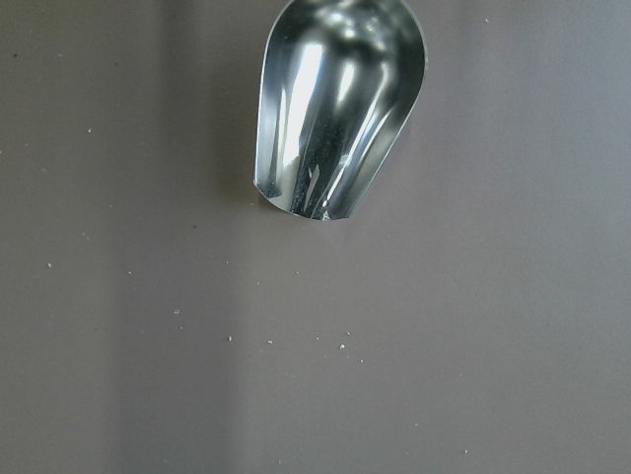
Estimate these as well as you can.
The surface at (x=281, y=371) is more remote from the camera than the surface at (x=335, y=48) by 0.05 m.
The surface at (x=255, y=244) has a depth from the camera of 0.32 m.
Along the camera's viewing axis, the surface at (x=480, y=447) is 0.34 m out.
